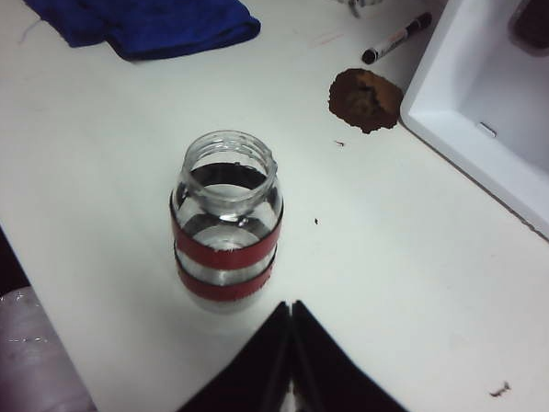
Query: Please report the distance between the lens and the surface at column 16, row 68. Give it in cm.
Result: approx. 42cm
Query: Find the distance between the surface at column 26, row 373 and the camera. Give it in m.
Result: approx. 0.27m
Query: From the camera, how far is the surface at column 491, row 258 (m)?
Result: approx. 0.36m
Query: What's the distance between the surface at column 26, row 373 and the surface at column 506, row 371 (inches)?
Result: approx. 13in
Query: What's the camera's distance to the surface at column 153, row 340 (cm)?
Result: approx. 28cm
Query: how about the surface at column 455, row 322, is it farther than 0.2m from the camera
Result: yes
